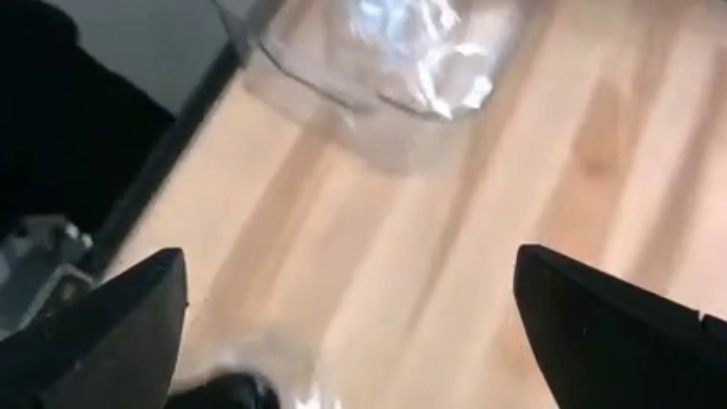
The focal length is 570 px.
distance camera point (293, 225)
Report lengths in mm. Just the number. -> 358
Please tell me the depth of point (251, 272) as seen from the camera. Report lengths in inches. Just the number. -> 13.7
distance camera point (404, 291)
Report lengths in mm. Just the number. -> 351
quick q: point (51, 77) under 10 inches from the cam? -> no
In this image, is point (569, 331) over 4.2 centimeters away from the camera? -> yes
